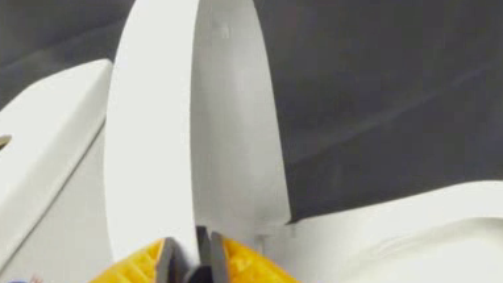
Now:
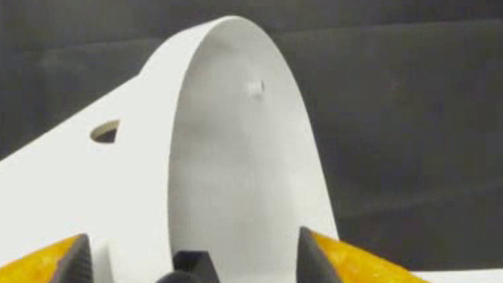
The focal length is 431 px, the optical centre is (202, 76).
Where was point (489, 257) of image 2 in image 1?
[463, 167]
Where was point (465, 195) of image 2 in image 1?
[418, 110]
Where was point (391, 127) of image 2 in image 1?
[309, 65]
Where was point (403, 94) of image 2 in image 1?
[307, 30]
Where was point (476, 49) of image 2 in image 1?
out of view
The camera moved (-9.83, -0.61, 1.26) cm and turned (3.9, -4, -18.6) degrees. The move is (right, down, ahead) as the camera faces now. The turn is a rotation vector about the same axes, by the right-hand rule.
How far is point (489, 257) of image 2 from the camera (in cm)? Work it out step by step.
Same point in image 1: (463, 167)
Lens distortion: too large to triangulate
Estimated depth ~ 71.9 cm
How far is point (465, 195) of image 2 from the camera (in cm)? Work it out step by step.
Same point in image 1: (418, 110)
Lens distortion: too large to triangulate
Estimated depth ~ 68.1 cm
